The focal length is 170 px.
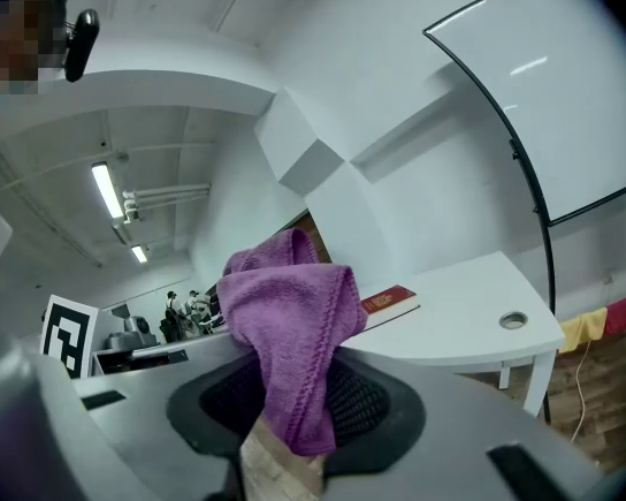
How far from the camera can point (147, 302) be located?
11.116 ft

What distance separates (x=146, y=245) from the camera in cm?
316.6

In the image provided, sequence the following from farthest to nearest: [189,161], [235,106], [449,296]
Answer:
[189,161] > [235,106] > [449,296]

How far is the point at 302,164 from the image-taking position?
0.95 meters

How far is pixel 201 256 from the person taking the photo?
359.9 cm

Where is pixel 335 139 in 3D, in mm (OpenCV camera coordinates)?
(139, -652, 929)

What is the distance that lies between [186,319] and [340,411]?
422.8 centimetres

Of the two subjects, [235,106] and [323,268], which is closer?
[323,268]

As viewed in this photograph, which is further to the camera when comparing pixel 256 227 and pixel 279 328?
pixel 256 227

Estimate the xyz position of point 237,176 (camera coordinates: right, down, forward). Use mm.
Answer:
(-842, -842, 1774)

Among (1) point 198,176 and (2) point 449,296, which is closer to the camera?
(2) point 449,296

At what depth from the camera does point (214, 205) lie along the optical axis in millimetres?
2388

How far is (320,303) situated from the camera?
0.285 feet

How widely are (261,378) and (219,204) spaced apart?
2.65 m

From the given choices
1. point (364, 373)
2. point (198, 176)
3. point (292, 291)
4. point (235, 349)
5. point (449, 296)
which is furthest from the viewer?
point (198, 176)

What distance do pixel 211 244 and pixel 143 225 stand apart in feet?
5.31

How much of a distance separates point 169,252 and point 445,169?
5927mm

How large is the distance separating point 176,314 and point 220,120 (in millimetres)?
3666

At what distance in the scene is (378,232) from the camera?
0.91 m

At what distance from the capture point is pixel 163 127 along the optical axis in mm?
1347

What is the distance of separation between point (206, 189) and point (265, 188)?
1.57 meters

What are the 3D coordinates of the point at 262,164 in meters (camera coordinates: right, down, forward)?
(-0.447, -0.792, 1.451)

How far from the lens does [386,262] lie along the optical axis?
0.92 m
